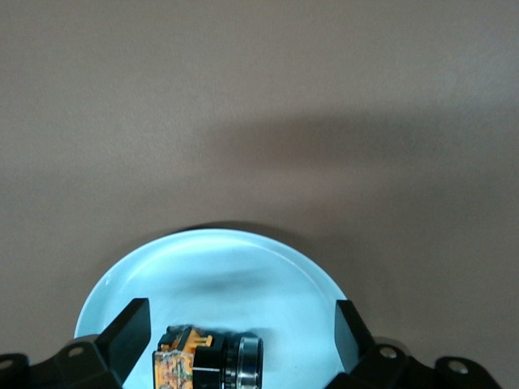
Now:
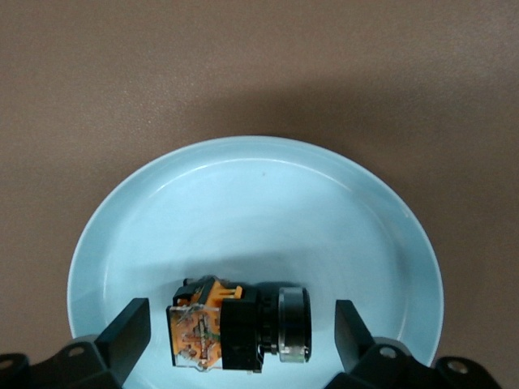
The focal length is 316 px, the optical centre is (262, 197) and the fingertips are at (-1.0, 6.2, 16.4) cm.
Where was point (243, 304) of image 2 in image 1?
[212, 352]
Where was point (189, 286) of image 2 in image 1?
[171, 333]
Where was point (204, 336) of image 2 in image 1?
[180, 376]
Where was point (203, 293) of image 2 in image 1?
[181, 340]
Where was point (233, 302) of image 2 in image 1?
[204, 350]
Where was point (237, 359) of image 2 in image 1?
out of view
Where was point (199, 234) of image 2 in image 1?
[182, 292]
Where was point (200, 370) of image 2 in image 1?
out of view
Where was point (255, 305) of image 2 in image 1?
[221, 352]
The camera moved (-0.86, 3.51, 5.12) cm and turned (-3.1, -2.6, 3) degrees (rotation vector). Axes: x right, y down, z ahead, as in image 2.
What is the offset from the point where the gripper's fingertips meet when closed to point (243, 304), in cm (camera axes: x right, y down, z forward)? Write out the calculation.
Match in image 1: (212, 352)
Lens distortion: small
With the camera's turn undone = (212, 352) rotated by (3.1, 2.6, -3) degrees = (235, 332)
Parallax in y = 332 − 304 = 28 px
Pixels from centre = 332 − 197 = 135 px
Depth = (focal length × move down − pixels from centre × move ahead) ÷ parallax = (316 × 3.51 − 135 × 5.12) ÷ 28 = (1109.16 − 691.2) ÷ 28 = 417.96 ÷ 28 = 14.9 cm
Right of the camera = (x − centre x) × depth ÷ focal length = (243 − 262) × 14.9 ÷ 316 = -0.9 cm
Down from the camera = (y − centre y) × depth ÷ focal length = (304 − 197) × 14.9 ÷ 316 = 5.0 cm
Offset = (right, down, depth) − fingertips = (-0.9, 5.0, 14.9) − (-1.0, 6.2, 16.4) = (0.1, -1.2, -1.5) cm
Between the fingers? maybe
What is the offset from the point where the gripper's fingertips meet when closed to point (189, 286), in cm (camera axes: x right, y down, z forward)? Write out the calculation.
Match in image 1: (171, 333)
Lens distortion: small
With the camera's turn undone = (171, 333) rotated by (3.1, 2.6, -3) degrees = (195, 316)
Parallax in y = 316 − 286 = 30 px
Pixels from centre = 316 − 197 = 119 px
Depth = (focal length × move down − pixels from centre × move ahead) ÷ parallax = (316 × 3.51 − 119 × 5.12) ÷ 30 = (1109.16 − 609.28) ÷ 30 = 499.88 ÷ 30 = 16.7 cm
Right of the camera = (x − centre x) × depth ÷ focal length = (189 − 262) × 16.7 ÷ 316 = -3.9 cm
Down from the camera = (y − centre y) × depth ÷ focal length = (286 − 197) × 16.7 ÷ 316 = 4.7 cm
Offset = (right, down, depth) − fingertips = (-3.9, 4.7, 16.7) − (-1.0, 6.2, 16.4) = (-2.9, -1.5, 0.3) cm
Between the fingers? maybe
